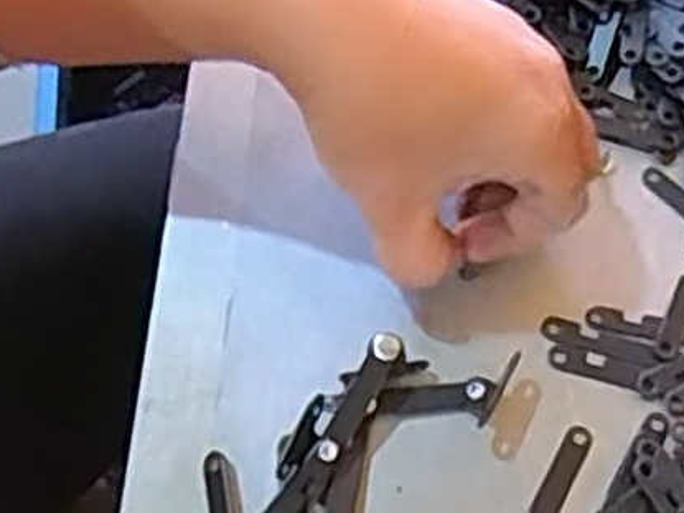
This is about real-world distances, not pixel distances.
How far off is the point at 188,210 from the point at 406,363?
3.67 inches

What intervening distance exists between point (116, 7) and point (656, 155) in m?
0.20

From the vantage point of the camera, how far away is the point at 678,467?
1.184 ft

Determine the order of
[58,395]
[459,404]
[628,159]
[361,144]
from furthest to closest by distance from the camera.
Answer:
[58,395] → [628,159] → [459,404] → [361,144]

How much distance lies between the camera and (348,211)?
40.1 cm

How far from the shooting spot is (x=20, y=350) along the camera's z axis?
20.74 inches

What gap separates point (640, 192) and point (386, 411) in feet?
0.42

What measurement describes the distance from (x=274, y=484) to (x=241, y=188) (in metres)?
0.11

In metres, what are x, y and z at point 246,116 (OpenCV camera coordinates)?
(-0.034, -0.050, 0.413)

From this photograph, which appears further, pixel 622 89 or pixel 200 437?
pixel 622 89

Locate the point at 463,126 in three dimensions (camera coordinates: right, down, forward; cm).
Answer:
(3.5, -3.7, 32.6)

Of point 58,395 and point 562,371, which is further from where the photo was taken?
point 58,395

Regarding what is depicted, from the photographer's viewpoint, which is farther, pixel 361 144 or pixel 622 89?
pixel 622 89

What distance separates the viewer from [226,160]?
0.41 metres

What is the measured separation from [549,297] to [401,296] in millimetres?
51

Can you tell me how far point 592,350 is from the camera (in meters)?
0.38

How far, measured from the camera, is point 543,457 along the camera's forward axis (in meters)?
0.37

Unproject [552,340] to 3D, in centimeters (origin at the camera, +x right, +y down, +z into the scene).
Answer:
(7.1, 2.8, 38.6)

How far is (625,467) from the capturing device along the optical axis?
0.36 metres

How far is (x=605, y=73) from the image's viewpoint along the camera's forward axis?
0.43 metres

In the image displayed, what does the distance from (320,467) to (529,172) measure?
0.11 meters

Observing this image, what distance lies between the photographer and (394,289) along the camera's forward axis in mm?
388

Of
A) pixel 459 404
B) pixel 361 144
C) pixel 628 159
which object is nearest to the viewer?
pixel 361 144
